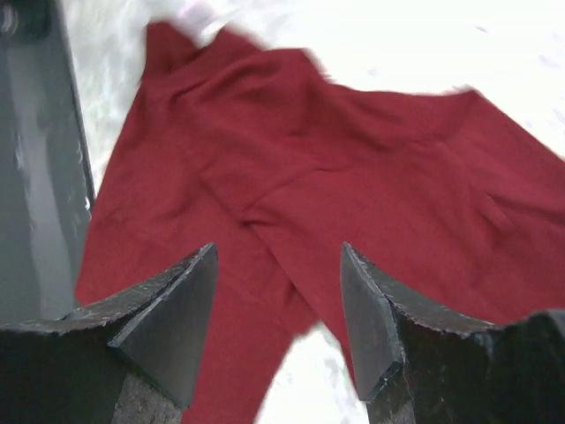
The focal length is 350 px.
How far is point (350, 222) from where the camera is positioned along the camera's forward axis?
0.309m

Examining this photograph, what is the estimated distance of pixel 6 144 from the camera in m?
0.363

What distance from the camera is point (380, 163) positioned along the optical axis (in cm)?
32.3

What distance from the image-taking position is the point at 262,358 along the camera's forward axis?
11.91 inches

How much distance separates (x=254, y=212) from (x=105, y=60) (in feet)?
0.802

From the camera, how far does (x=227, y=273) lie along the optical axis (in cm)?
32.1

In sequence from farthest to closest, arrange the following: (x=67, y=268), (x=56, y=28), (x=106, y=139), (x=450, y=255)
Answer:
(x=56, y=28) → (x=106, y=139) → (x=67, y=268) → (x=450, y=255)

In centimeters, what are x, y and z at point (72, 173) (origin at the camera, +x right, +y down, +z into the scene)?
(-22.3, -3.8, 35.4)

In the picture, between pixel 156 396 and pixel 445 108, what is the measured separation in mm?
337

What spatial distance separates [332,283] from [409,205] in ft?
0.316

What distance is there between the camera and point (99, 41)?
1.254ft

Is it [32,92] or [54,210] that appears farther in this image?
[32,92]

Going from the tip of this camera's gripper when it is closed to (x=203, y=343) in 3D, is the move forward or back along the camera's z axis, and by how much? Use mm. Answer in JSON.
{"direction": "back", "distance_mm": 22}

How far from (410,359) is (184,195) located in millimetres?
300

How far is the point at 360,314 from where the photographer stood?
10.4cm

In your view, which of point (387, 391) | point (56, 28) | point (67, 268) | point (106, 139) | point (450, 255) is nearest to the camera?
point (387, 391)

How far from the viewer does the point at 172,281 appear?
0.332 ft

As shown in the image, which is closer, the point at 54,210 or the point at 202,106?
the point at 202,106

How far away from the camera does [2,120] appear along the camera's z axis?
1.212ft

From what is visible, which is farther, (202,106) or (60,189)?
(60,189)

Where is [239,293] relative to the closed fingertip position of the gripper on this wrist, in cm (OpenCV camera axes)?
(-4.0, 5.8, 16.7)

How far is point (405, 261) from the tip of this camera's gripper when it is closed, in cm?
18.2

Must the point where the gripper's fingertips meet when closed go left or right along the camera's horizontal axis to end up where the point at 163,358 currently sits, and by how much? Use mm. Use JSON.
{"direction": "left", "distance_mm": 27}

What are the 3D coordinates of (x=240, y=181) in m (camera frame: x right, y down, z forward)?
(-0.043, -0.025, 0.304)

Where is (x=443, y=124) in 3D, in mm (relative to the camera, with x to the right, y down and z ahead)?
(144, -80, 322)

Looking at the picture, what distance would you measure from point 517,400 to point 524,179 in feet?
1.095

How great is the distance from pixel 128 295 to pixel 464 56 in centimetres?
37.2
